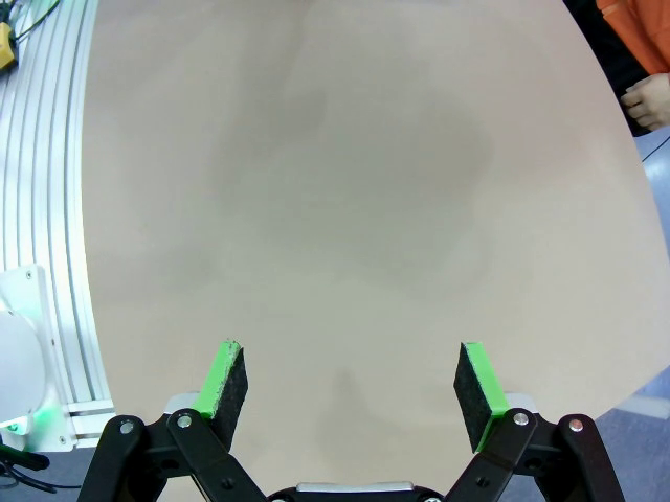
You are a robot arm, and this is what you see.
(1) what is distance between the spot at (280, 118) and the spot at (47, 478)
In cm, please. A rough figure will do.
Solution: Roughly 57 cm
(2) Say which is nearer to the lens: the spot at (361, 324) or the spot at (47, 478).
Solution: The spot at (361, 324)
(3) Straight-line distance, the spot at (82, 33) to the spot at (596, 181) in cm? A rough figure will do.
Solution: Roughly 75 cm
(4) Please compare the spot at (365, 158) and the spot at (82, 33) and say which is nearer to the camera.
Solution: The spot at (365, 158)
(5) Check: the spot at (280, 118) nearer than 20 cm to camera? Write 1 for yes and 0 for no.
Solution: 0
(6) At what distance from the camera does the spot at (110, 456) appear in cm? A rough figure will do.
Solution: Roughly 7 cm
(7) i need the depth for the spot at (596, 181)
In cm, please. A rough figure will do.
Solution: Roughly 34 cm
